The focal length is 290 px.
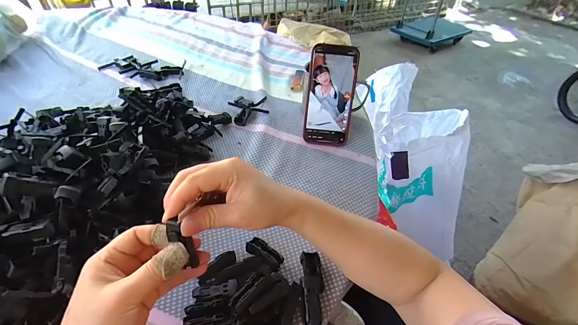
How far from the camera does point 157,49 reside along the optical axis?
2.430ft

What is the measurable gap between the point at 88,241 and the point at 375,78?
113.1 centimetres

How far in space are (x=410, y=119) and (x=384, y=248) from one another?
838mm

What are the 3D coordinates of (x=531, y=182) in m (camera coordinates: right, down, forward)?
(1.042, 0.086, 1.234)

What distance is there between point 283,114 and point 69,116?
34.6cm

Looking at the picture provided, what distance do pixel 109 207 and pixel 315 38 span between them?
8.446 feet

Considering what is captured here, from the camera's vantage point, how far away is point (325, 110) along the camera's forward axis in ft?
1.583

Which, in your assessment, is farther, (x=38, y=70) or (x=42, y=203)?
(x=38, y=70)

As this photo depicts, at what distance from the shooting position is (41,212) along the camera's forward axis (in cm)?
29.0

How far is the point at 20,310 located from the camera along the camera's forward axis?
256 millimetres

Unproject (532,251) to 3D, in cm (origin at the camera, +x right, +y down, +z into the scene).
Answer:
(97.1, 35.5, 114.5)

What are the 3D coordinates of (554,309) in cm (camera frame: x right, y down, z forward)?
(89.1, 49.2, 96.3)

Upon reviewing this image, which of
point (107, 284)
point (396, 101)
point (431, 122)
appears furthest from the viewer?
point (396, 101)

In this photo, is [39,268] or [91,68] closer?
[39,268]

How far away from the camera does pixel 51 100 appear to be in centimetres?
54.5

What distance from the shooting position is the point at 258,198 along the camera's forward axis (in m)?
0.252

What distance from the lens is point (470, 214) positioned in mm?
1451

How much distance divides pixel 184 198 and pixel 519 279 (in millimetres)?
1311

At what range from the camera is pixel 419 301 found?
31.1 centimetres

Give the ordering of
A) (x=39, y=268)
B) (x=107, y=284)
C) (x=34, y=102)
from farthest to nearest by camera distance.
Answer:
(x=34, y=102)
(x=39, y=268)
(x=107, y=284)

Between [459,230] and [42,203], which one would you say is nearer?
[42,203]

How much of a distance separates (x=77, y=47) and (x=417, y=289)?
88.2 cm

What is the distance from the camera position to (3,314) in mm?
248
